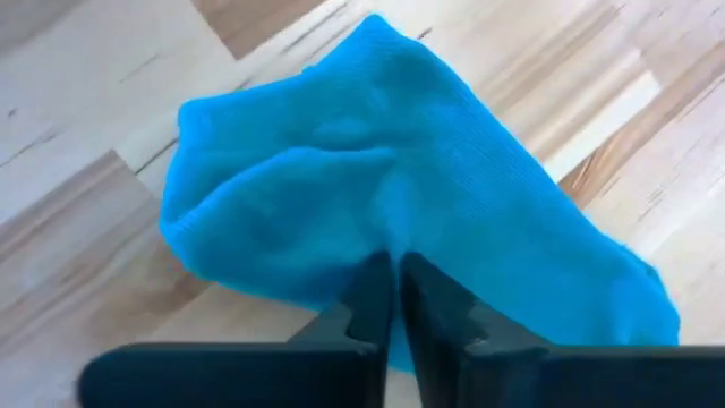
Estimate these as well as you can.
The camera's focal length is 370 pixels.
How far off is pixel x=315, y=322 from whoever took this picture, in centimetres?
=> It's about 6.5 cm away.
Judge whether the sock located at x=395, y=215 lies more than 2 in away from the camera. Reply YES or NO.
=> YES.
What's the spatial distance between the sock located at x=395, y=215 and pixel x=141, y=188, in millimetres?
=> Roughly 67 mm.
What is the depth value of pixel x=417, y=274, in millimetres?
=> Somewhere near 88 mm.
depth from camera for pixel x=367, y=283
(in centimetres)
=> Its depth is about 8.2 cm.
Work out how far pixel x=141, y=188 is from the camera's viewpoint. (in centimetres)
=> The camera is 9.5 cm from pixel x=141, y=188.
